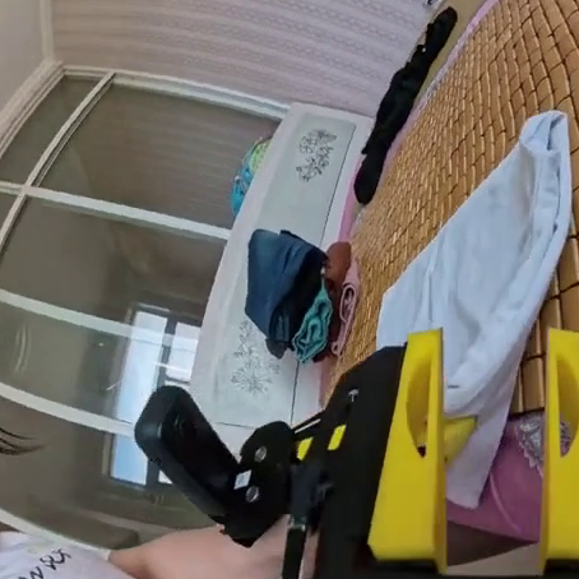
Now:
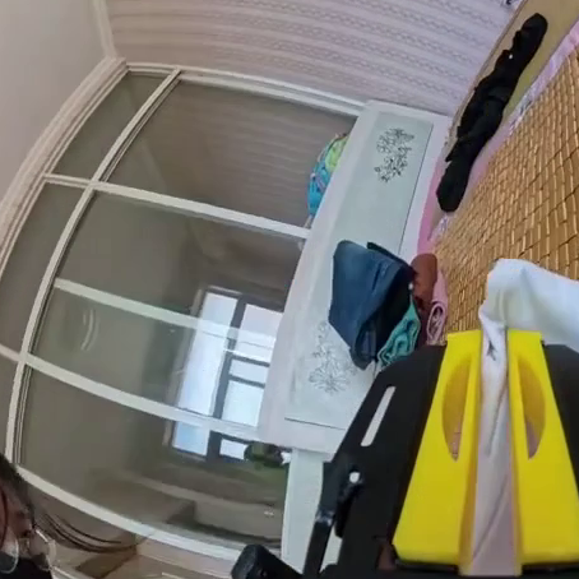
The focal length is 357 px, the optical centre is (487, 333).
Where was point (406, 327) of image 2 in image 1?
[318, 309]
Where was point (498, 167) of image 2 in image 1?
[404, 149]
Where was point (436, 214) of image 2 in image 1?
[354, 209]
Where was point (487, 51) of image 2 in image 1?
[408, 50]
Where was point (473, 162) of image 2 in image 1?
[386, 152]
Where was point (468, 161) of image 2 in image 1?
[382, 151]
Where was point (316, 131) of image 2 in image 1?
[241, 135]
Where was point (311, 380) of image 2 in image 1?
[234, 381]
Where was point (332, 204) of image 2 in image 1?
[253, 205]
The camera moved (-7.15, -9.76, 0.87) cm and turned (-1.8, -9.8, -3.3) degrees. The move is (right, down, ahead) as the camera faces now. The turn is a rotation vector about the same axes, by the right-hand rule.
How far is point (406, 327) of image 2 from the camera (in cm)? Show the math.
In image 1: (318, 309)
Lens distortion: too large to triangulate
Depth: about 94.3 cm
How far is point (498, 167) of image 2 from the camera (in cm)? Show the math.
In image 1: (404, 149)
Lens distortion: too large to triangulate
Depth: about 88.2 cm
